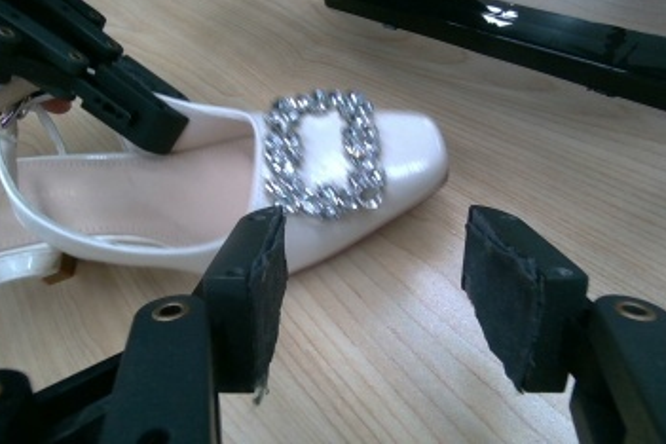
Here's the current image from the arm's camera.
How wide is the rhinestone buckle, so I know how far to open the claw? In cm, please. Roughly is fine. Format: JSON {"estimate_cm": 4}
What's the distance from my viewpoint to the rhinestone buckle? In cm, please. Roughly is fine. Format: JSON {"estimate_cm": 15}
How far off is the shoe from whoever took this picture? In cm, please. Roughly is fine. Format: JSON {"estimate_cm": 16}
